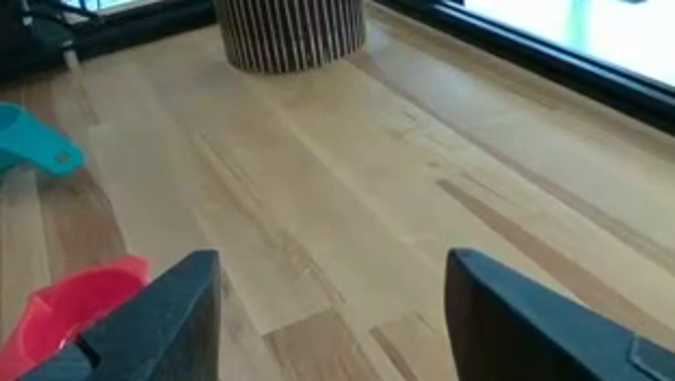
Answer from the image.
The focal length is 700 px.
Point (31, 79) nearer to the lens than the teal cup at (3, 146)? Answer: no
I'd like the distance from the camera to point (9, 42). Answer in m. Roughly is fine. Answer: 0.65
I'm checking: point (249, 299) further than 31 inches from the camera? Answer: no
